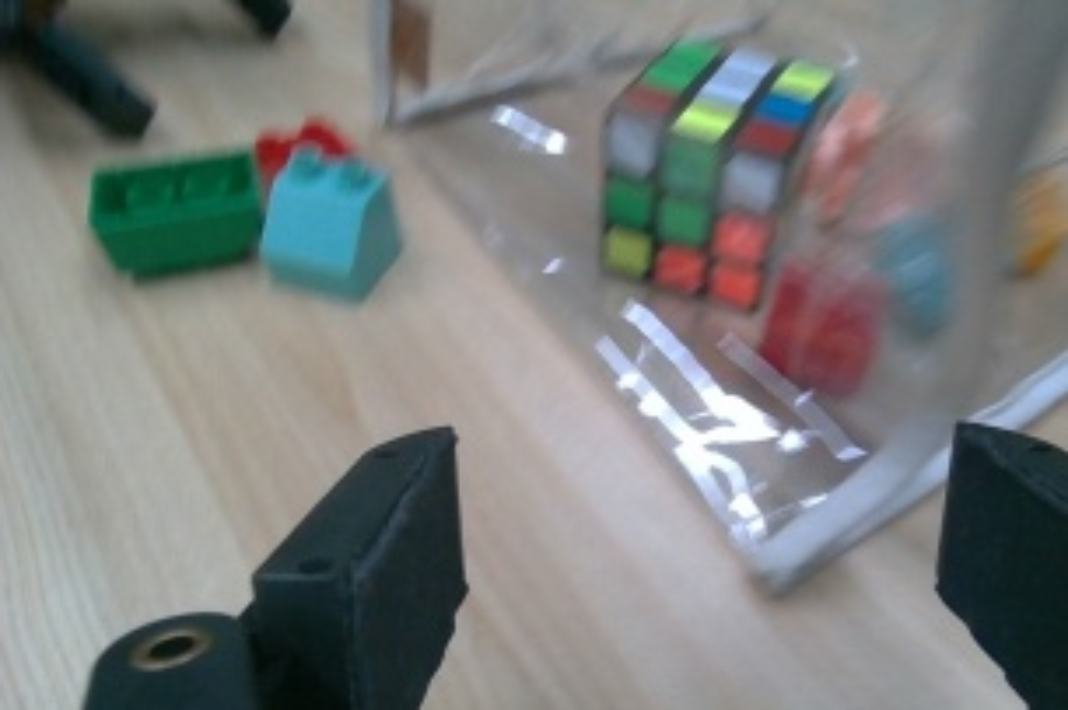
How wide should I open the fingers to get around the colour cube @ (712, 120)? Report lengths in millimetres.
Around 56 mm, I'd say.
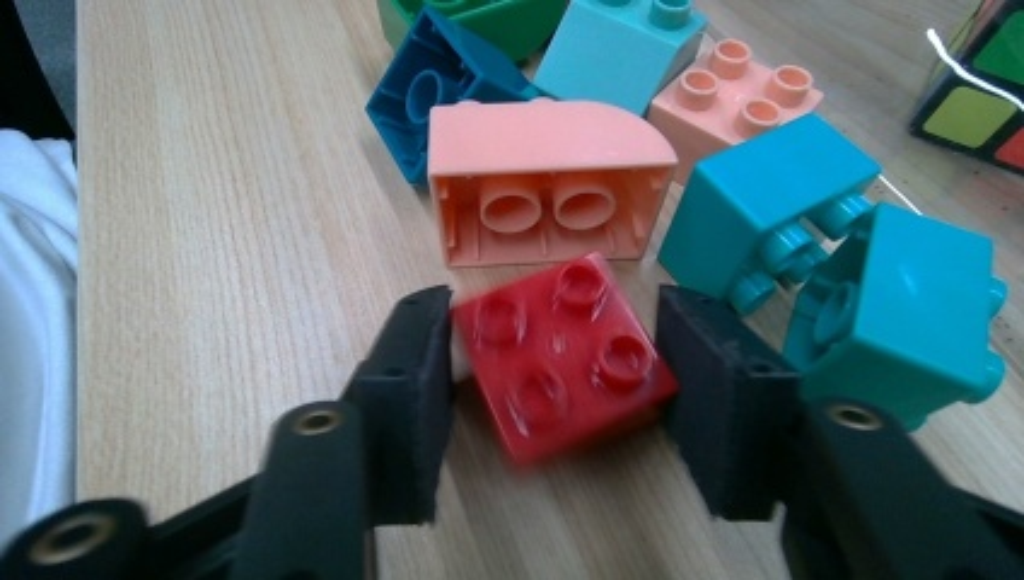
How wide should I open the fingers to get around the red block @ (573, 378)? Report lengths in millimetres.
Around 28 mm, I'd say.
